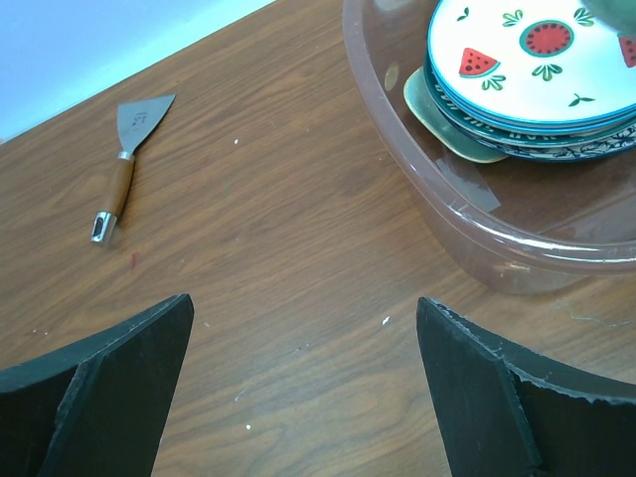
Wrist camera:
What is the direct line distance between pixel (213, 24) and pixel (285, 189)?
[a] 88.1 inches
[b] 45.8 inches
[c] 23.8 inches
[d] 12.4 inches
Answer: [d] 12.4 inches
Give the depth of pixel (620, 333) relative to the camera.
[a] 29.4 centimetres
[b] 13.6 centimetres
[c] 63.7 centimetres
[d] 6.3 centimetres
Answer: [a] 29.4 centimetres
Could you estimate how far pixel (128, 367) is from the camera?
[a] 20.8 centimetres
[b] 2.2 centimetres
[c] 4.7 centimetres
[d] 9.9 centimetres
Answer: [d] 9.9 centimetres
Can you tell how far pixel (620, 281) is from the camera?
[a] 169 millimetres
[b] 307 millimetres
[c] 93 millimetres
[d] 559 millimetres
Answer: [b] 307 millimetres
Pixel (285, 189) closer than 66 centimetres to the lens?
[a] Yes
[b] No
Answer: [a] Yes
